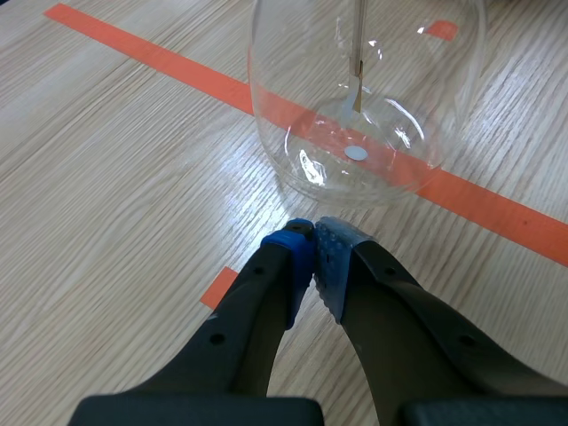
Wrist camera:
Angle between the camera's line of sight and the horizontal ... 59 deg
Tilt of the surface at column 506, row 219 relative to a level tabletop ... 0 deg
